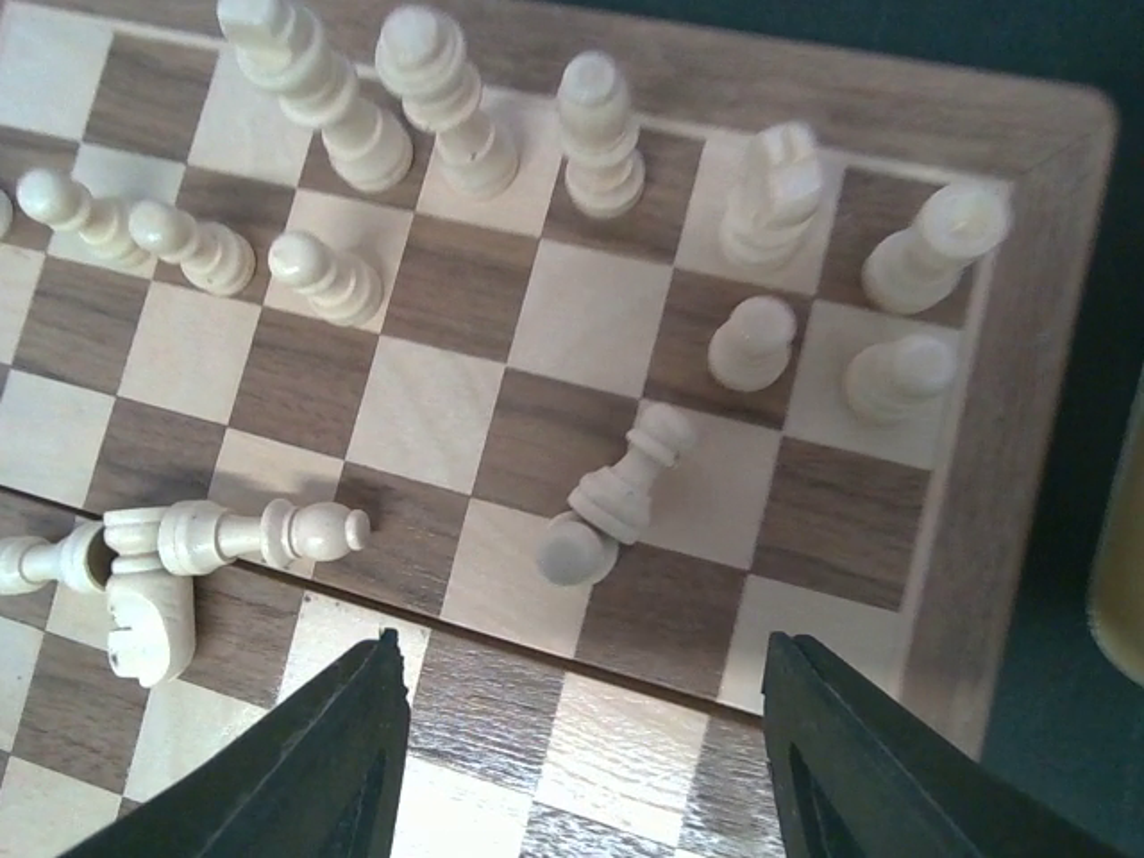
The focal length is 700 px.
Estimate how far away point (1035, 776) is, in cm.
15.6
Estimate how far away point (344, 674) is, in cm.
7.8
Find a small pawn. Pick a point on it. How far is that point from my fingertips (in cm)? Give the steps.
Where the fingertips would meet: pixel (585, 674), depth ≈ 9.6 cm
Small pawn: pixel (211, 254), depth ≈ 15.4 cm
Ahead = object depth − fingertip depth = 15.4 − 9.6 = 5.8 cm
Right of the fingertips ≈ -8.1 cm
Down from the fingertips ≈ -7.2 cm
Straight-line distance = √(ahead² + right² + down²) = √(5.8² + (-8.1)² + (-7.2)²) = 12.3 cm
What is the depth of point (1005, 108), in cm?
14.6
